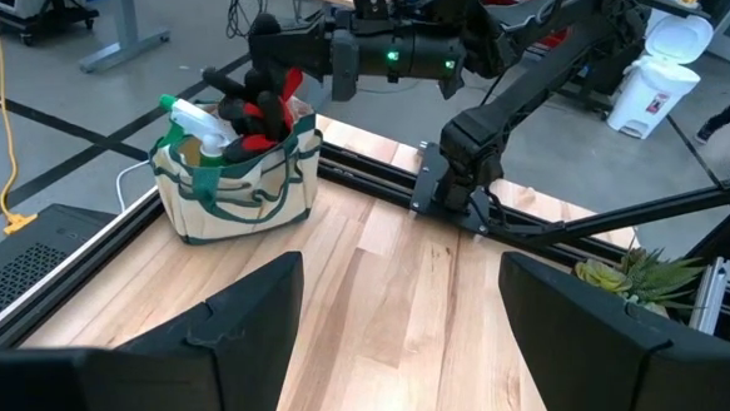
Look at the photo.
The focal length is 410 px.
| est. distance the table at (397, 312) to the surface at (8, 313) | 39 cm |
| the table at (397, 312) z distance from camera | 49 cm |
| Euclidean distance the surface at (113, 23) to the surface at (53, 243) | 285 cm |
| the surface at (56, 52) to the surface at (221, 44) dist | 100 cm |
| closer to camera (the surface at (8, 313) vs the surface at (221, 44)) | The surface at (8, 313) |
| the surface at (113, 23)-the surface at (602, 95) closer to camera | The surface at (113, 23) |
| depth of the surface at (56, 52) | 237 cm |
